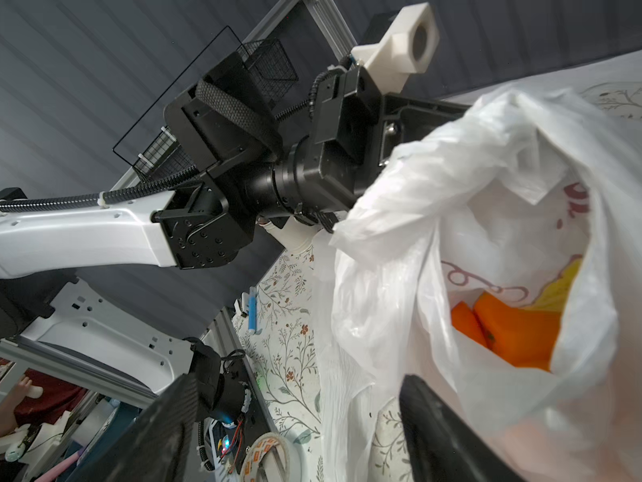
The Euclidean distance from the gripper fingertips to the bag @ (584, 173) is 11 centimetres.
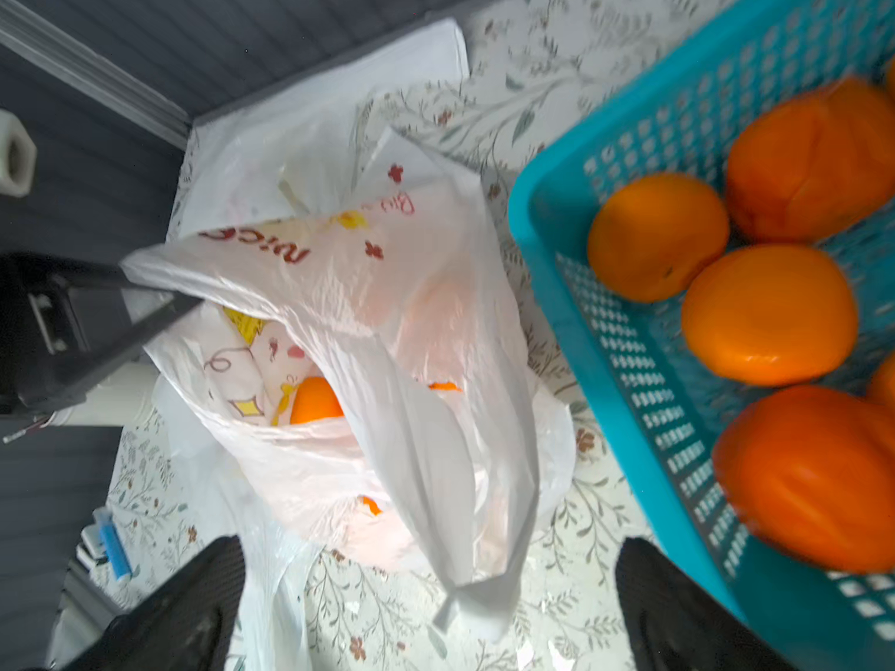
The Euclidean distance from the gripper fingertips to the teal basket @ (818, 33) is 28 centimetres.
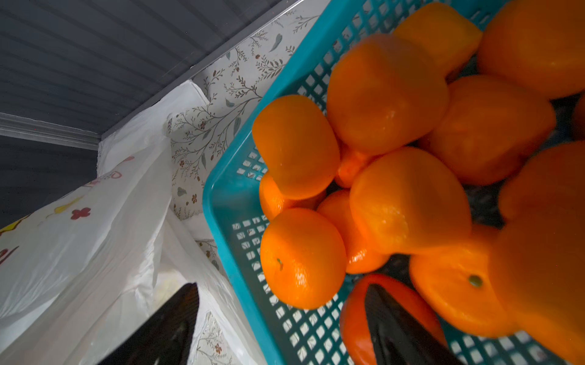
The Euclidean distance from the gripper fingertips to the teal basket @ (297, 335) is 11 centimetres.
